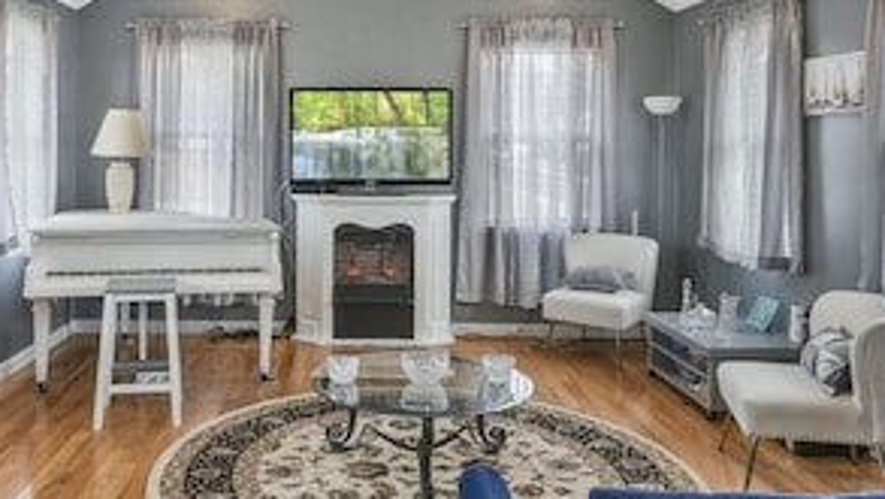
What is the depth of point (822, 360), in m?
3.590
